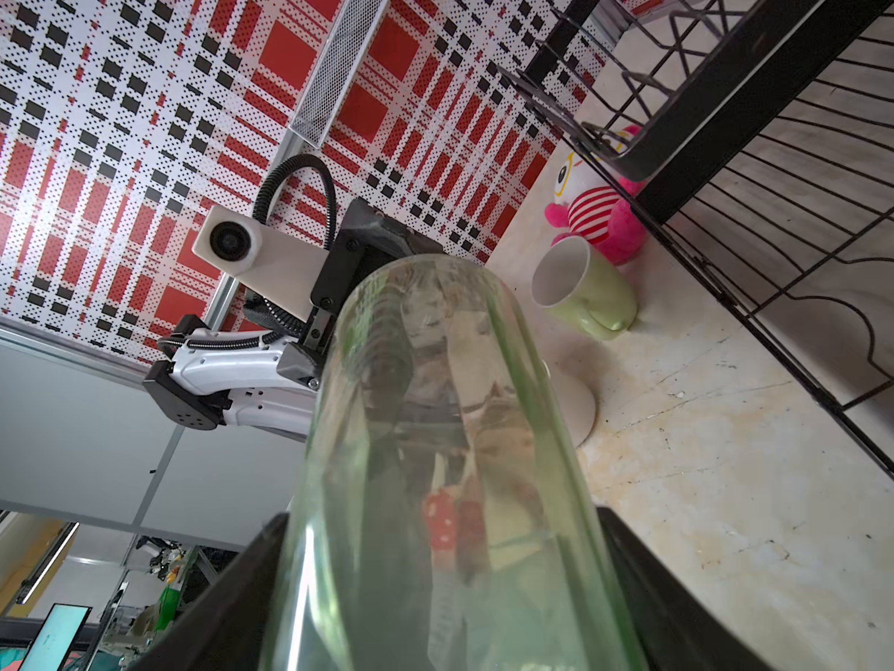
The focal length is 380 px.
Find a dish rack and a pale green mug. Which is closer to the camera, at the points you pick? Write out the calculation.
Dish rack: pixel (843, 143), depth ≈ 31.6 cm
Pale green mug: pixel (582, 289), depth ≈ 38.0 cm
Depths: 31.6 < 38.0
Closer: dish rack
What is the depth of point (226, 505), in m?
0.971
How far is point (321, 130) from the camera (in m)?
0.643
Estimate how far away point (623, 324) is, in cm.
41.7
